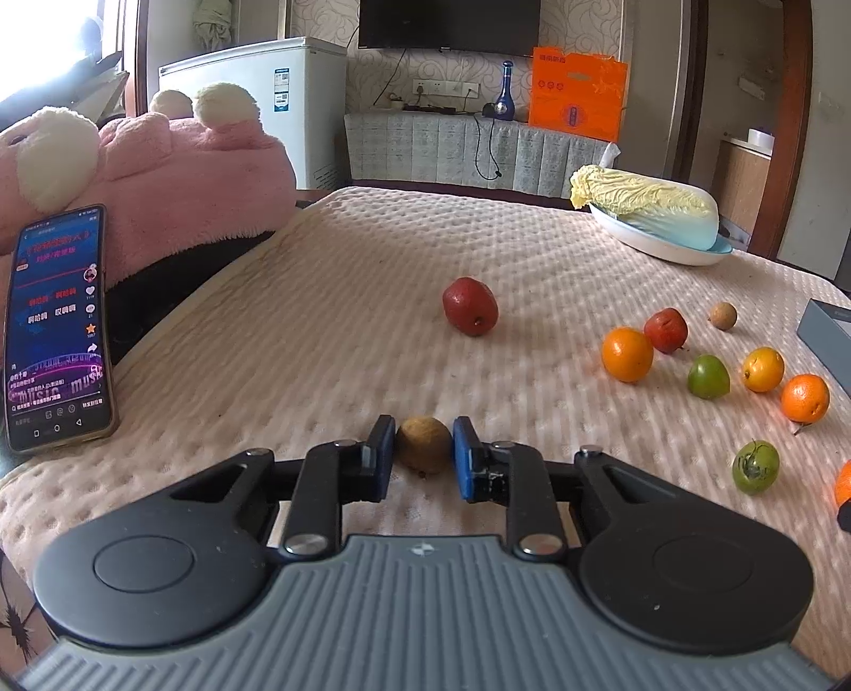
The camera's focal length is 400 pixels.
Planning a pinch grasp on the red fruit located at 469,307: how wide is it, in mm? 37
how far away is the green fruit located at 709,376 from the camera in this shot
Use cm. 19.1
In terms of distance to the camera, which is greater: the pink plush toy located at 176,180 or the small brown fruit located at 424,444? pink plush toy
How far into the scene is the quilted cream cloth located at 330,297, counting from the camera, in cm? 27.1
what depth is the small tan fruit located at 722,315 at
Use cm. 26.4
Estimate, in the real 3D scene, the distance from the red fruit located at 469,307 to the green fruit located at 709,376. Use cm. 15.4
